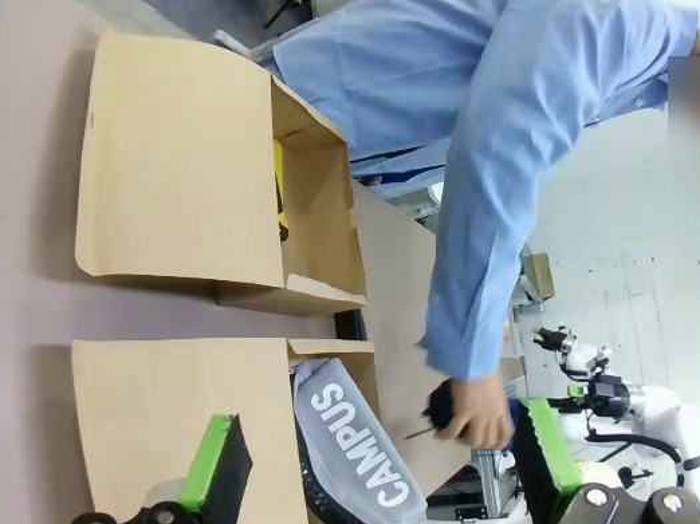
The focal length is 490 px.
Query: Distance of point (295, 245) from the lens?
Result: That's 62.8 cm.
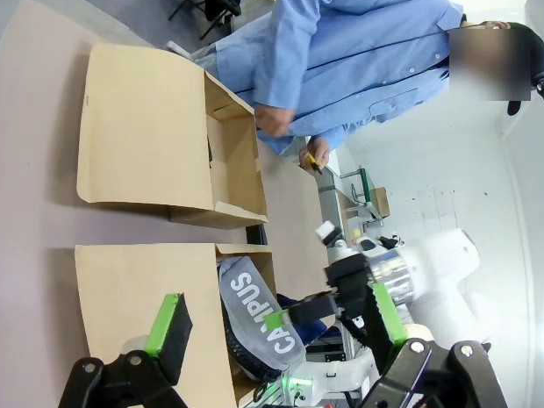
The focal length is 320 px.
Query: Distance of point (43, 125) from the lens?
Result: That's 29.7 cm.
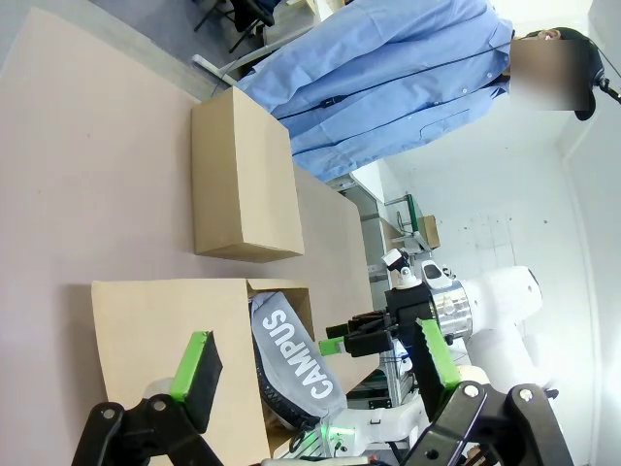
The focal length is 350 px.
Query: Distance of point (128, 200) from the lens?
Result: That's 38.5 cm.
